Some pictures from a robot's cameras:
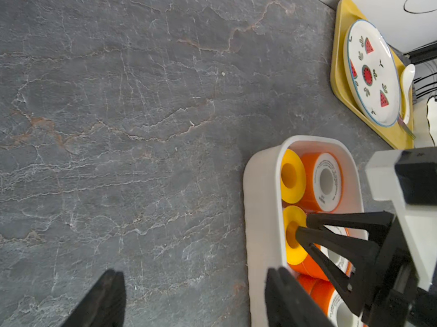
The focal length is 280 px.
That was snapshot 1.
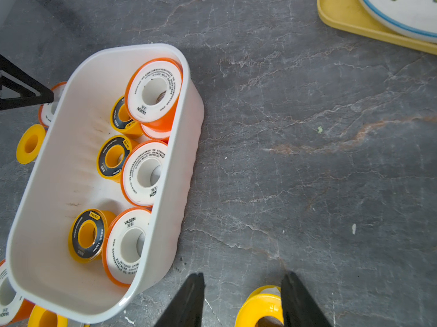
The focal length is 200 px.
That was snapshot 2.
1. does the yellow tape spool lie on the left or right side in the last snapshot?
left
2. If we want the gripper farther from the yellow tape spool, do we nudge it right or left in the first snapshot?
left
